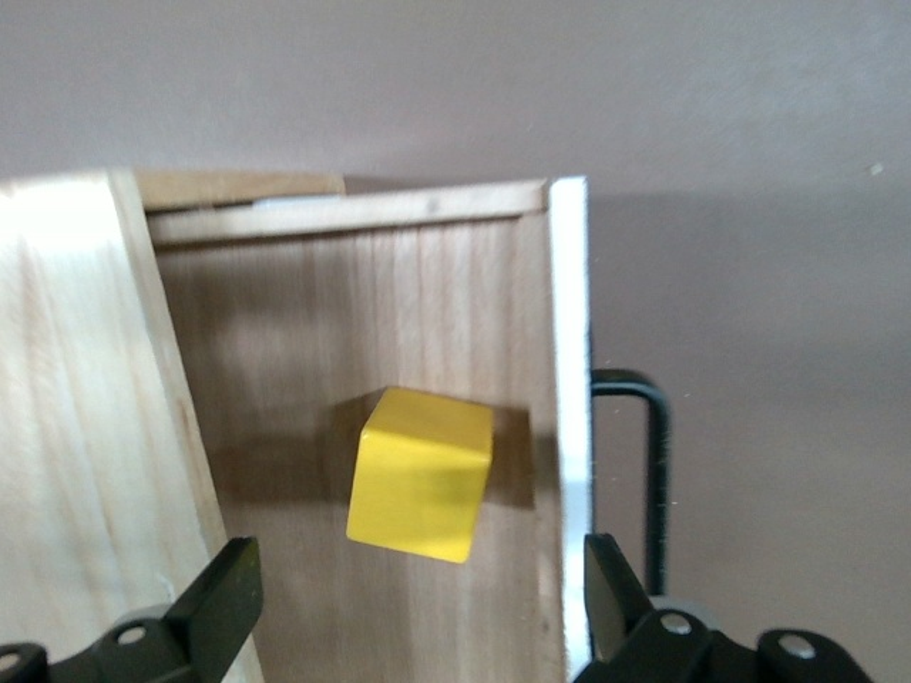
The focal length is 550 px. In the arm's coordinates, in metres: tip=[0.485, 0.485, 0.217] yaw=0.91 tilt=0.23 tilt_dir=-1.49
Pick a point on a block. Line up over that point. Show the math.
Block: pixel (422, 473)
Going straight down, the gripper lands at: (446, 480)
Gap right in the picture ≈ -0.008 m
Gap up in the picture ≈ 0.002 m
Picture right, in the arm's axes = (cos(yaw), sin(yaw)) = (cos(0.91), sin(0.91)) = (0.614, 0.790)
Picture up, in the arm's axes = (-sin(yaw), cos(yaw)) = (-0.790, 0.614)
Move = gap right × picture right + gap up × picture up = -0.008 × (0.614, 0.790) + 0.002 × (-0.790, 0.614) = (-0.006, -0.005) m
New position = tip + move = (0.485, 0.485) + (-0.006, -0.005) = (0.479, 0.480) m
Distance to move = √((-0.006)² + (-0.005)²) = 0.008 m
Already lined up (within 0.02 m)? 0.008 < 0.02, so yes
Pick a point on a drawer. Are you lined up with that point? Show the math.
Drawer: pixel (427, 320)
Going straight down, the gripper lands at: (446, 480)
Gap right in the picture ≈ -0.015 m
Gap up in the picture ≈ 0.049 m
Picture right, in the arm's axes = (cos(yaw), sin(yaw)) = (cos(0.91), sin(0.91)) = (0.614, 0.790)
Picture up, in the arm's axes = (-sin(yaw), cos(yaw)) = (-0.790, 0.614)
Move = gap right × picture right + gap up × picture up = -0.015 × (0.614, 0.790) + 0.049 × (-0.790, 0.614) = (-0.048, 0.018) m
New position = tip + move = (0.485, 0.485) + (-0.048, 0.018) = (0.437, 0.503) m
Distance to move = √((-0.048)² + 0.018²) = 0.051 m
Lined up (within 0.02 m)? 0.051 ≥ 0.02, so no
